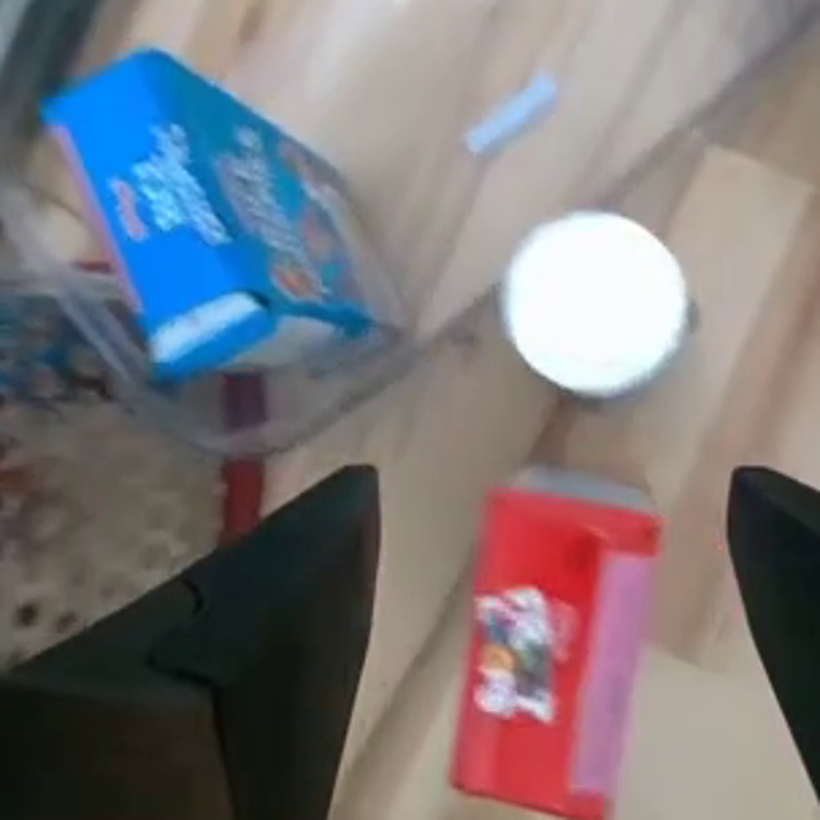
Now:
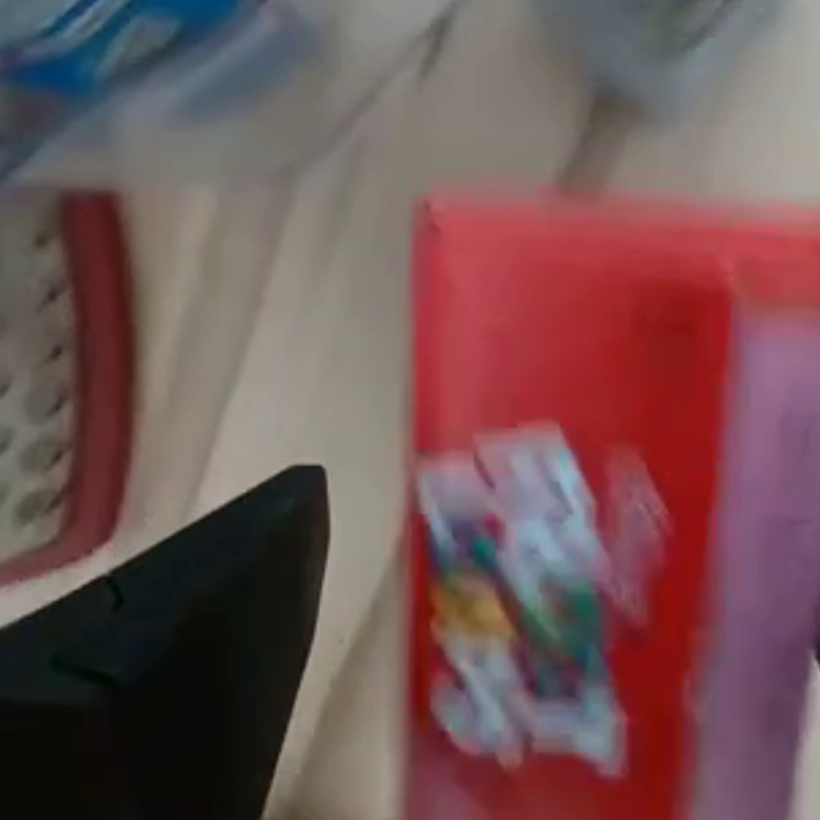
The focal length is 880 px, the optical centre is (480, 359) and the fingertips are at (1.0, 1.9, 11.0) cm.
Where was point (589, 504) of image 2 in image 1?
[545, 620]
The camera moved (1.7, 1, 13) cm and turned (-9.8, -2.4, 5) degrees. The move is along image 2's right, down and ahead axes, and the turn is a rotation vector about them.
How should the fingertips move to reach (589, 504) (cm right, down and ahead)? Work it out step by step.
Same point in image 1: (545, 620)
Lens distortion: small
Without the rotation = (545, 620) rotated by (9.8, 2.4, -5) degrees = (595, 456)
Parallax in y = 456 - 504 = -48 px
Pixels from centre = 456 - 359 = 97 px
Depth = (focal length * move down - pixels from centre * move ahead) / parallax = (880 * 1 - 97 * 13) / (-48) = (880 - 1261) / (-48) = -381 / (-48) = 7.9 cm
Right of the camera = (x - centre x) * depth / focal length = (589 - 480) * 7.9 / 880 = 1.0 cm
Down from the camera = (y - centre y) * depth / focal length = (504 - 359) * 7.9 / 880 = 1.3 cm
From the fingertips = (right, down, depth) - fingertips = (1.0, 1.3, 7.9) - (1.0, 1.9, 11.0) = (0.0, -0.6, -3.1) cm
Would closing now pinch that exact spot? maybe
